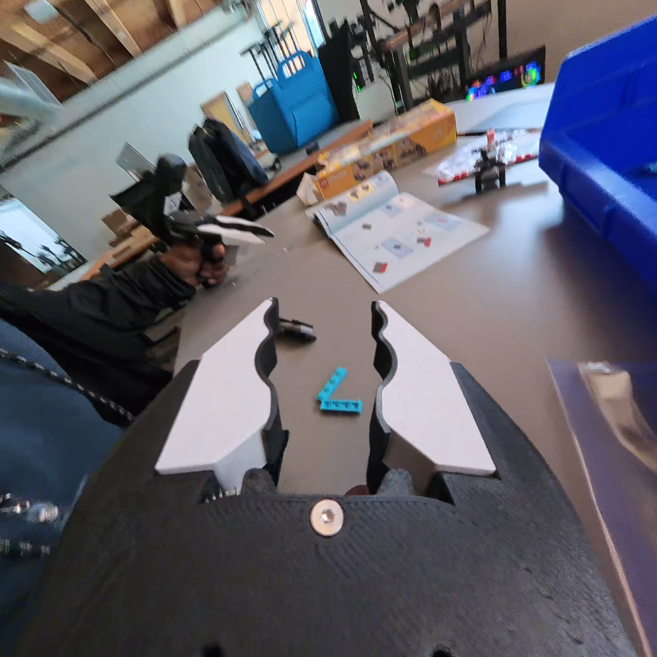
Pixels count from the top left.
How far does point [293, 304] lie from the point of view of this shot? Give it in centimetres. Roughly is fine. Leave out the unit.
34
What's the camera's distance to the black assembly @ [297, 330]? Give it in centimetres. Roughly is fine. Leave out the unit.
27
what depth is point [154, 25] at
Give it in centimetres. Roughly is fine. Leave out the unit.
469
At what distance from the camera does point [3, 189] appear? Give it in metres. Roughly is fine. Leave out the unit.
4.64
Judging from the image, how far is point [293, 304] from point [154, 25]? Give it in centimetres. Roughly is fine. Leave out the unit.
734
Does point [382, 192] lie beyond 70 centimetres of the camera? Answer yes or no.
No
